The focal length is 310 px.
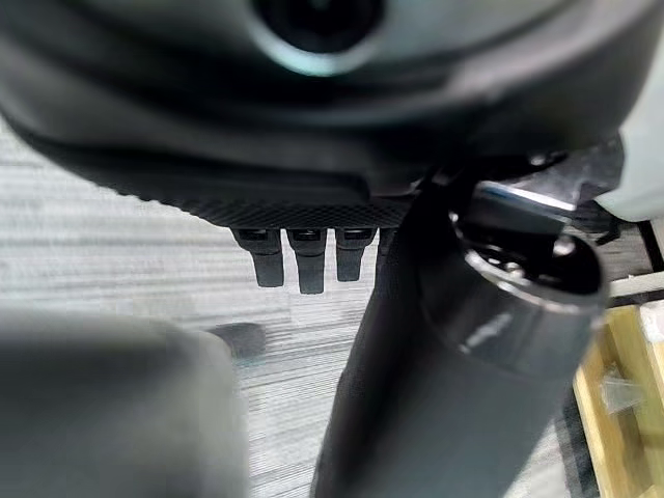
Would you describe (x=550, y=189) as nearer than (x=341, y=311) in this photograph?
Yes

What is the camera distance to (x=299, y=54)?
0.042 metres

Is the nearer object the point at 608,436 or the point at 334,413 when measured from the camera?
the point at 334,413

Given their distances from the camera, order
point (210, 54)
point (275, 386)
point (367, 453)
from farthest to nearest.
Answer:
point (275, 386) > point (367, 453) > point (210, 54)

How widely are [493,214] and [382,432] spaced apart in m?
0.046

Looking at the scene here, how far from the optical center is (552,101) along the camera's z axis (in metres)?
0.047

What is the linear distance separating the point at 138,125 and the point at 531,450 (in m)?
0.087

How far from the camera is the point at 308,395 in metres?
0.584

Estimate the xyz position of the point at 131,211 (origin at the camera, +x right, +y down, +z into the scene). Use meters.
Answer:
(-0.343, -0.082, 0.503)

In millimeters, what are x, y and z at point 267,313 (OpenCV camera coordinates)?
(-144, 93, 571)

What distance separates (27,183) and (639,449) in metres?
1.307

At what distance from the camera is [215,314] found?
1.764 ft

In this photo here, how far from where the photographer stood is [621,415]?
29.77 inches

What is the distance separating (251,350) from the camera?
552 mm

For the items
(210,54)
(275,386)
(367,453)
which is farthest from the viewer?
(275,386)

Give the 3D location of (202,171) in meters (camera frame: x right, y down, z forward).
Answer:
(-0.025, -0.016, 0.056)

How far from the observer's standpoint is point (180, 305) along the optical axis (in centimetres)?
52.0

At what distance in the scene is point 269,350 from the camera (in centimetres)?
56.5

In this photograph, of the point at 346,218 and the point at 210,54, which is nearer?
the point at 210,54

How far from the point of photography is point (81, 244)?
1.566ft

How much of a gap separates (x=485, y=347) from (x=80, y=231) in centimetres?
60.7

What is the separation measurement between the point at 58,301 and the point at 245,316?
0.866ft
